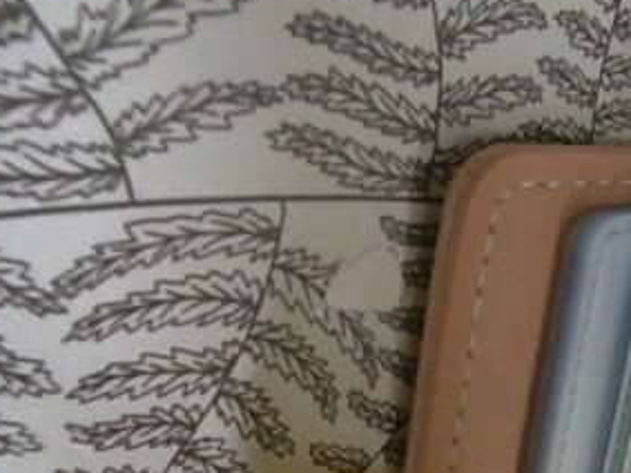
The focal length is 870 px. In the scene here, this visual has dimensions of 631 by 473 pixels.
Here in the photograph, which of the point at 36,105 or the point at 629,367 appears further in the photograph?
the point at 629,367

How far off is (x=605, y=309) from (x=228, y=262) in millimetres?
37

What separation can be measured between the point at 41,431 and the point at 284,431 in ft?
0.07

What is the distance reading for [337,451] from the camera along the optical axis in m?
0.08

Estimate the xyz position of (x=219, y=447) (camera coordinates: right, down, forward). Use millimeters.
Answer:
(-8, 17, 72)

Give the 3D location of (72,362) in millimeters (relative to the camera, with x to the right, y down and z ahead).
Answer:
(-17, 9, 64)

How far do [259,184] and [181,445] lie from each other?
0.02 metres

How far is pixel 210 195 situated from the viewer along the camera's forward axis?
0.07 m

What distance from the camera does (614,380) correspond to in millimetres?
84

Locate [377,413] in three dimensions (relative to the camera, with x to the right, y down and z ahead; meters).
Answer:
(0.006, 0.016, 0.078)

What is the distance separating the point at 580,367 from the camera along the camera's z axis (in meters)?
0.08

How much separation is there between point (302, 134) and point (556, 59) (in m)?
0.03

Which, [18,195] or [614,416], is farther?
[614,416]

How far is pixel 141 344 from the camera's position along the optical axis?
66 mm

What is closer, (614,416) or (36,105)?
(36,105)

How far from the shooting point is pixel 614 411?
8.5 cm

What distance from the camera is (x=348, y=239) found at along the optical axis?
0.236 feet

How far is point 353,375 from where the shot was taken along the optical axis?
0.08 metres

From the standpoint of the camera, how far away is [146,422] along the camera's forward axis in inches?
2.67

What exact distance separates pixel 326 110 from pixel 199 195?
1.2 cm
